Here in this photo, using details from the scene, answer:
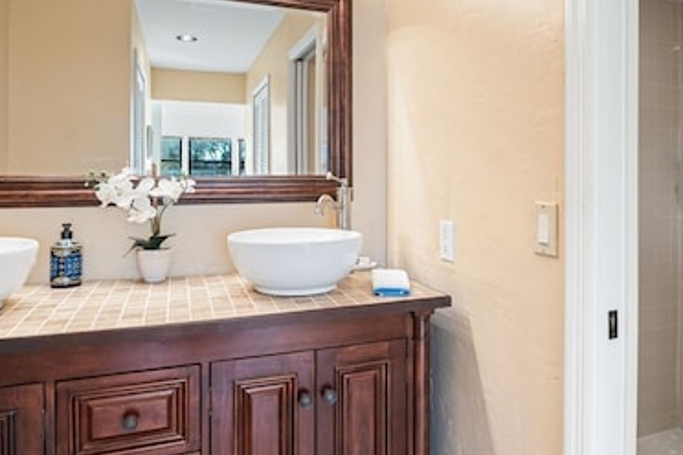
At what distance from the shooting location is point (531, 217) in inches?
46.2

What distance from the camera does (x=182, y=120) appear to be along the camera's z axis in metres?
1.79

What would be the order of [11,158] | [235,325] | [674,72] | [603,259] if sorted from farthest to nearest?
[674,72] → [11,158] → [235,325] → [603,259]

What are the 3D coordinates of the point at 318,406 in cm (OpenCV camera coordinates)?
(-6, 46, 139)

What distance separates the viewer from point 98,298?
4.91 feet

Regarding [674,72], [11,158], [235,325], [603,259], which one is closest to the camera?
[603,259]

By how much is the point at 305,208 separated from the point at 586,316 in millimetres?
1119

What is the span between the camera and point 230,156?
1.83m

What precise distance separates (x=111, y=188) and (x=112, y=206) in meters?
0.12

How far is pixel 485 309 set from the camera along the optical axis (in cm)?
139

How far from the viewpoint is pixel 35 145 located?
1.65 metres

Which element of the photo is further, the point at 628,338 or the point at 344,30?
the point at 344,30

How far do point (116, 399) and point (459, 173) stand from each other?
104cm

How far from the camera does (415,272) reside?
1.77m

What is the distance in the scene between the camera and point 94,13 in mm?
1670

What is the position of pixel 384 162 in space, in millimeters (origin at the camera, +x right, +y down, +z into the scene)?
(170, -256, 1962)

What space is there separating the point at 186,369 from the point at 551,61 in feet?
3.63

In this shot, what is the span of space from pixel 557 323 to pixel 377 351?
0.51 m

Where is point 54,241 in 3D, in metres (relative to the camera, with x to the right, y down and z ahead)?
(-0.90, 0.04, 1.68)

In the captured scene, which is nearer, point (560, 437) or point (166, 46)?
point (560, 437)

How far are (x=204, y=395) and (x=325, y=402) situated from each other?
0.31 metres

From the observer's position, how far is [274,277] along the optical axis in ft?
4.65

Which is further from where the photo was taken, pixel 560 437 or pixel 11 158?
pixel 11 158
